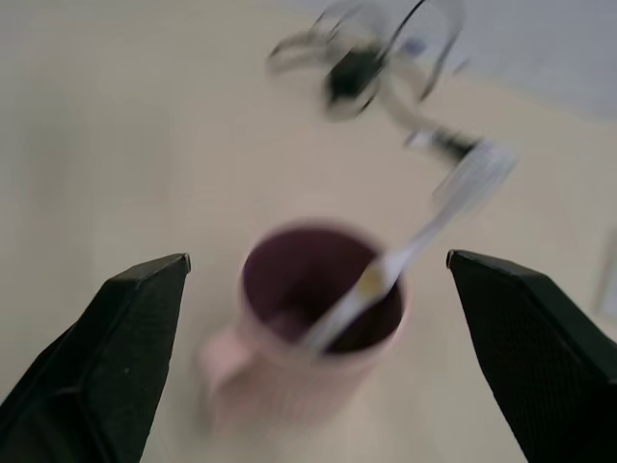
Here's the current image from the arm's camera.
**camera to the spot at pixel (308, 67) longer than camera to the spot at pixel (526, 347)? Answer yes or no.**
Yes.

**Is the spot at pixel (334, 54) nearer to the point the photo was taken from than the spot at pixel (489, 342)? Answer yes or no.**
No.

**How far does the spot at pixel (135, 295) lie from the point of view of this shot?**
Maybe 71 mm.

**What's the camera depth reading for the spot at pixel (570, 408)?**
60 mm or so.

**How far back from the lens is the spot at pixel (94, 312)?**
Roughly 66 mm from the viewpoint.

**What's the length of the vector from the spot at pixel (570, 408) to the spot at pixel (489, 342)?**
roughly 23 mm

